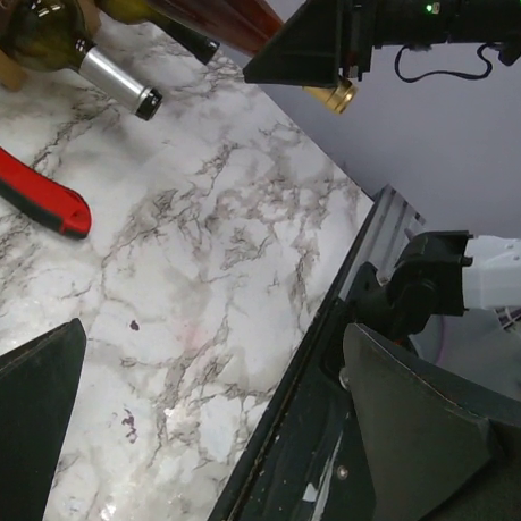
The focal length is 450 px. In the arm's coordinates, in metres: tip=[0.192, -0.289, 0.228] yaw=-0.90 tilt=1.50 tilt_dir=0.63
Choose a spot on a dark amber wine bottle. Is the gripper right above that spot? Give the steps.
Dark amber wine bottle: pixel (45, 39)
Going straight down, the gripper lands at: (58, 462)
Offset right in the picture ≈ -0.098 m
Offset up in the picture ≈ 0.290 m
Picture right, in the arm's axes = (cos(yaw), sin(yaw)) = (cos(-0.90), sin(-0.90)) = (0.622, -0.783)
Picture up, in the arm's axes = (-sin(yaw), cos(yaw)) = (0.783, 0.622)
Move = offset right * picture right + offset up * picture up = -0.098 * (0.622, -0.783) + 0.290 * (0.783, 0.622) = (0.166, 0.257) m
New position = tip + move = (0.192, -0.289) + (0.166, 0.257) = (0.358, -0.032) m
Distance to move = sqrt(0.166^2 + 0.257^2) = 0.306 m
Lined up (within 0.02 m)? 0.306 >= 0.02, so no
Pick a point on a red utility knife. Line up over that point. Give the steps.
Red utility knife: pixel (56, 207)
Going straight down, the gripper lands at: (58, 462)
Offset right in the picture ≈ -0.050 m
Offset up in the picture ≈ 0.188 m
Picture right, in the arm's axes = (cos(yaw), sin(yaw)) = (cos(-0.90), sin(-0.90)) = (0.622, -0.783)
Picture up, in the arm's axes = (-sin(yaw), cos(yaw)) = (0.783, 0.622)
Move = offset right * picture right + offset up * picture up = -0.050 * (0.622, -0.783) + 0.188 * (0.783, 0.622) = (0.116, 0.156) m
New position = tip + move = (0.192, -0.289) + (0.116, 0.156) = (0.308, -0.133) m
Distance to move = sqrt(0.116^2 + 0.156^2) = 0.194 m
Lined up already (within 0.02 m)? 0.194 >= 0.02, so no
